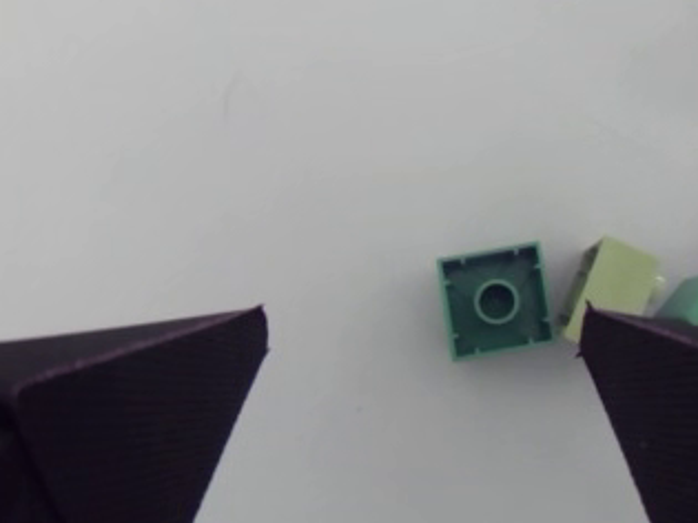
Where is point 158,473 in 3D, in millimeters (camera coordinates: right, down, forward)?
(-31, 34, 72)

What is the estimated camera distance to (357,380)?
173 mm

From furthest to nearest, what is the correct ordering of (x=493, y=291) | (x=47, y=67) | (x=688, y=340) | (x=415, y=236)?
(x=47, y=67) > (x=415, y=236) > (x=493, y=291) > (x=688, y=340)

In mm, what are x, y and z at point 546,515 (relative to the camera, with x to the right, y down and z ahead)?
(65, 92, 151)

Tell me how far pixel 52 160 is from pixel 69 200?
0.029 m

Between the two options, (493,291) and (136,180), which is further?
(136,180)

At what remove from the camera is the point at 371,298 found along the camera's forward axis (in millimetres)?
175

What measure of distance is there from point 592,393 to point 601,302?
4.4cm

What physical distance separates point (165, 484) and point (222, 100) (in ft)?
0.543

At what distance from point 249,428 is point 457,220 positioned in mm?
110

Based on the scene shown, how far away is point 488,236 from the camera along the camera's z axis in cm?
16.6

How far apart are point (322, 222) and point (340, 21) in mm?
85

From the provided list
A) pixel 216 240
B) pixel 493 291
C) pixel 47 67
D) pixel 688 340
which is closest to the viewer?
pixel 688 340

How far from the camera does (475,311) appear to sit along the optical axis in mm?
148

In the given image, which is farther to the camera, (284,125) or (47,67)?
(47,67)

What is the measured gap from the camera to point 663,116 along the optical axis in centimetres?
15.3

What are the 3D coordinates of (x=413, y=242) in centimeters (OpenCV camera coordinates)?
(2.2, -0.6, 17.3)

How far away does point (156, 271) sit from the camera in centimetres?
20.0

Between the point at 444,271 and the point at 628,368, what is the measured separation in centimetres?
7.6

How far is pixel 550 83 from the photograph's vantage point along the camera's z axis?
6.51 inches

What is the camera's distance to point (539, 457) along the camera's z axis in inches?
6.07

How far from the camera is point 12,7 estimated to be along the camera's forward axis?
26.6cm
